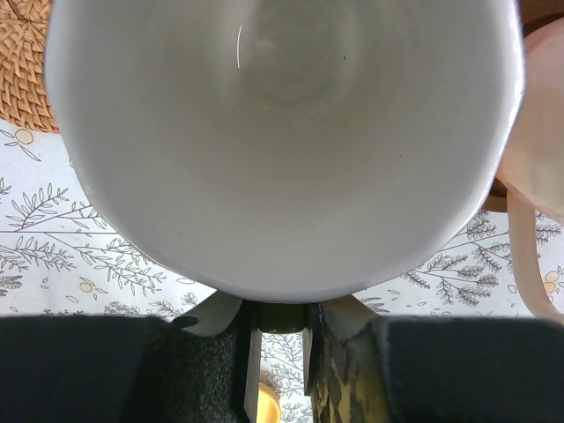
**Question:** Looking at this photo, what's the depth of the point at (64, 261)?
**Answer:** 8.2 in from the camera.

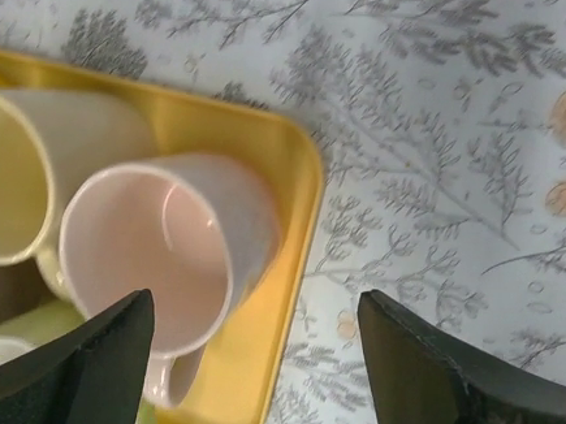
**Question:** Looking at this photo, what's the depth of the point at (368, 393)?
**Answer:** 11.8 in from the camera.

